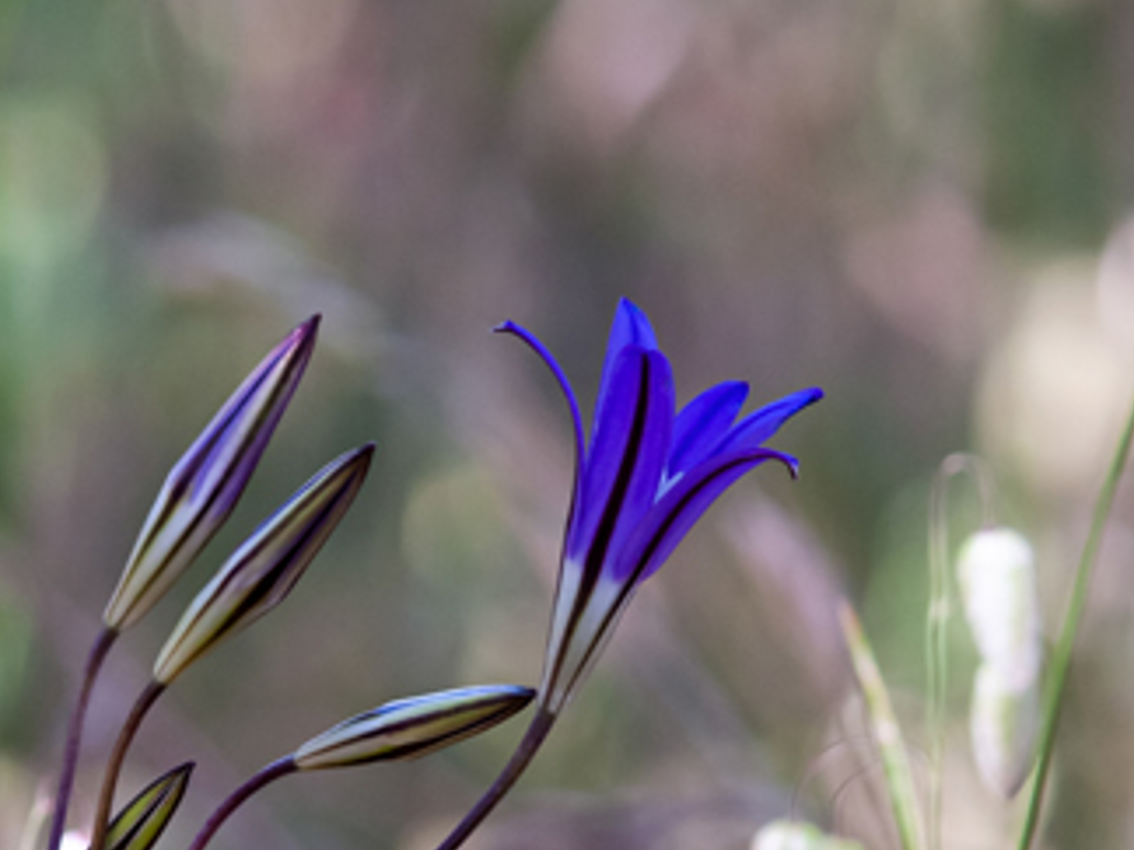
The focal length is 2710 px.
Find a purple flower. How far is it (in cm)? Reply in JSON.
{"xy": [642, 484], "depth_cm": 20.1}
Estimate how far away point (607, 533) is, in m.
0.202
